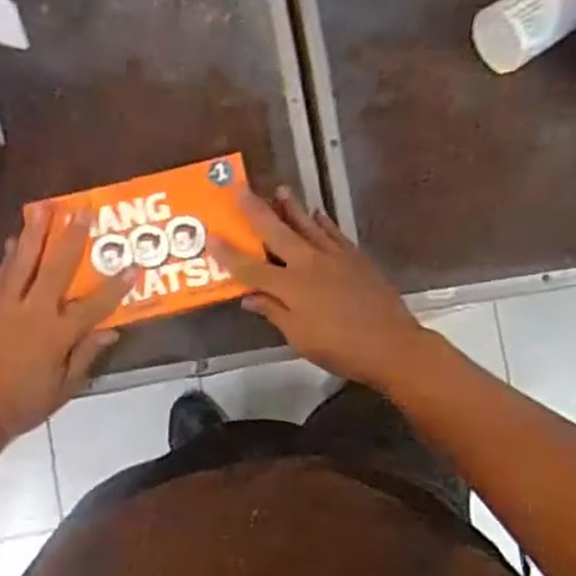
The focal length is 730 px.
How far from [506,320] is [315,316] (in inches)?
45.53

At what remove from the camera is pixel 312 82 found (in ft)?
2.105

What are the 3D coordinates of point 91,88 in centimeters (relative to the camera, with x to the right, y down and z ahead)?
(-17.5, -17.5, 63.5)

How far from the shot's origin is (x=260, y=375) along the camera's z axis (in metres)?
1.314

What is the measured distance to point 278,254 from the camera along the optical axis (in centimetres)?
56.5

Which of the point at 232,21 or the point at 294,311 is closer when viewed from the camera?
the point at 294,311

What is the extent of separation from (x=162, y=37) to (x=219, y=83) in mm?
64

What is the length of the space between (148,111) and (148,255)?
6.06 inches

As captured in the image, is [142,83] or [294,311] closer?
[294,311]

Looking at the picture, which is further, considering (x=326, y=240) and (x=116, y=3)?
(x=116, y=3)

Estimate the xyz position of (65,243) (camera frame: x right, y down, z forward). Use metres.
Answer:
(-0.173, -0.034, 0.549)

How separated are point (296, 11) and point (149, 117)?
15.9cm

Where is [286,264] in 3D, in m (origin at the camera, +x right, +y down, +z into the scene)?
(-0.003, -0.018, 0.564)

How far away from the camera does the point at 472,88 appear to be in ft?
2.253

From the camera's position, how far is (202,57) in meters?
0.640

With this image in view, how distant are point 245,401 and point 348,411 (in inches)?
19.25

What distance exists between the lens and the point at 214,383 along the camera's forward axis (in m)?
1.369

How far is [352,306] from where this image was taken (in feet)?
1.811

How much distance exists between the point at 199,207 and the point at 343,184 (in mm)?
142

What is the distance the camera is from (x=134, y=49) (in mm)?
636

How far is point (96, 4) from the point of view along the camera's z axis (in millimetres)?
633
